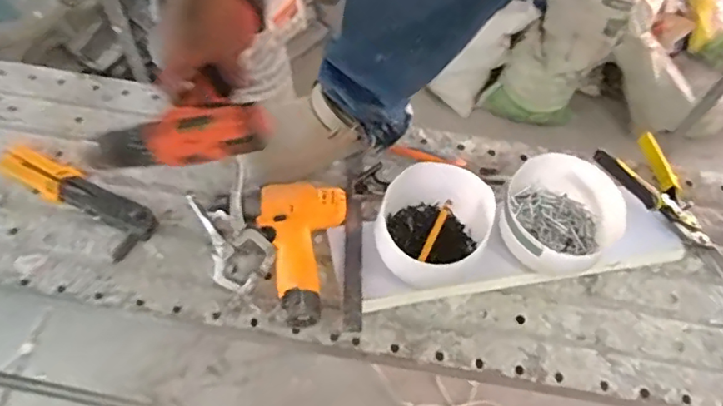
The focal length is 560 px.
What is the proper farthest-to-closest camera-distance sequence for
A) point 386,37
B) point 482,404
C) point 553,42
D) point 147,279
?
point 553,42
point 482,404
point 147,279
point 386,37

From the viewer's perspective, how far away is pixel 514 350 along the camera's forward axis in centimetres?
71.8

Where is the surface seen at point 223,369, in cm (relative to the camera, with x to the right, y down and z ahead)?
(-48.0, 58.2, 194.9)

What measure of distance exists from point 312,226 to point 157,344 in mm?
1495

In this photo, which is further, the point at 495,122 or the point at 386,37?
the point at 495,122

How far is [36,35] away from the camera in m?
1.911

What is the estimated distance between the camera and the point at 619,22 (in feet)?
7.091

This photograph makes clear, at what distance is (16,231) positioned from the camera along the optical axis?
2.570ft

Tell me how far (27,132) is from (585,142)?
218.9 centimetres

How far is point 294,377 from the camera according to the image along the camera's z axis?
75.12 inches

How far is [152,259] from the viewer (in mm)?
770

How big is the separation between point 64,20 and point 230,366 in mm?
1368

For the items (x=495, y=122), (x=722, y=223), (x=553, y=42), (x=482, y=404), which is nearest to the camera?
(x=722, y=223)

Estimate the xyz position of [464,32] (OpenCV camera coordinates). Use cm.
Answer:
(12.5, -20.7, 67.9)

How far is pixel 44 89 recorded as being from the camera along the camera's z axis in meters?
0.928

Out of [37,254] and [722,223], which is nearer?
[37,254]

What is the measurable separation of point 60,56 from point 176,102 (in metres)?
1.739

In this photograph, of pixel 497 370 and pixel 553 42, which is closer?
pixel 497 370

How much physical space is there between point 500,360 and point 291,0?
5.629 feet

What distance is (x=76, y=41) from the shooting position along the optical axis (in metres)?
2.084

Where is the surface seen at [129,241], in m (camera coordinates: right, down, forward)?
(-0.317, 0.053, 0.764)

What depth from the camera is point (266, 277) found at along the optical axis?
74.6 cm

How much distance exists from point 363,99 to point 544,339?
39.6 centimetres
